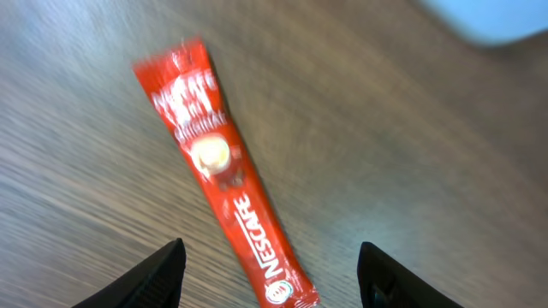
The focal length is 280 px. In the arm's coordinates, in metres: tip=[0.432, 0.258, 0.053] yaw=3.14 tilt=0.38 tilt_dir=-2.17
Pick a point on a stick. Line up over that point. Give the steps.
Stick: pixel (227, 205)
Where the gripper would land: (248, 206)
Offset right in the picture ≈ -0.012 m
Offset up in the picture ≈ 0.001 m
Picture right, in the arm's axes = (cos(yaw), sin(yaw)) = (cos(3.14), sin(3.14)) = (-1.000, 0.002)
Picture up, in the arm's axes = (-sin(yaw), cos(yaw)) = (-0.002, -1.000)
Move = offset right * picture right + offset up * picture up = -0.012 * (-1.000, 0.002) + 0.001 * (-0.002, -1.000) = (0.012, -0.001) m
Goal = tip + move = (0.432, 0.258) + (0.012, -0.001) = (0.444, 0.257) m
Length of the move = sqrt(0.012^2 + (-0.001)^2) = 0.012 m
Lined up before moving (within 0.02 m)? 0.012 < 0.02, so yes
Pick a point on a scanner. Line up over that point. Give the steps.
Scanner: pixel (492, 17)
Where the gripper would land: (248, 206)
Offset right in the picture ≈ 0.151 m
Offset up in the picture ≈ 0.110 m
Picture right, in the arm's axes = (cos(yaw), sin(yaw)) = (cos(3.14), sin(3.14)) = (-1.000, 0.002)
Picture up, in the arm's axes = (-sin(yaw), cos(yaw)) = (-0.002, -1.000)
Move = offset right * picture right + offset up * picture up = 0.151 * (-1.000, 0.002) + 0.110 * (-0.002, -1.000) = (-0.151, -0.110) m
Goal = tip + move = (0.432, 0.258) + (-0.151, -0.110) = (0.281, 0.148) m
Length of the move = sqrt((-0.151)^2 + (-0.110)^2) = 0.187 m
Lined up before moving (within 0.02 m)? 0.187 >= 0.02, so no
